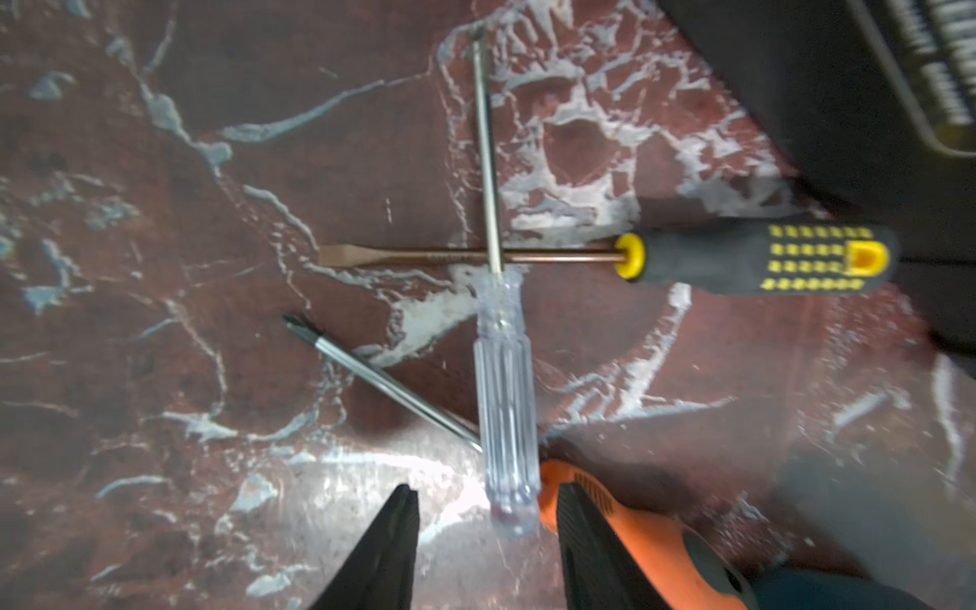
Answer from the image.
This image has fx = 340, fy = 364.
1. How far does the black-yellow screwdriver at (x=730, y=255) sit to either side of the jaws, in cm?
Right 7.7 cm
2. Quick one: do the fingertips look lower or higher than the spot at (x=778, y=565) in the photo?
Higher
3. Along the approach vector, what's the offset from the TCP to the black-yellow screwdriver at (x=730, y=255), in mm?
41 mm
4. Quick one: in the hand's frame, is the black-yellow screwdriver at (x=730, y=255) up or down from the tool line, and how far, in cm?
Up 5.2 cm
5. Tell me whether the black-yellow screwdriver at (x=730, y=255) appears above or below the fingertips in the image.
Above
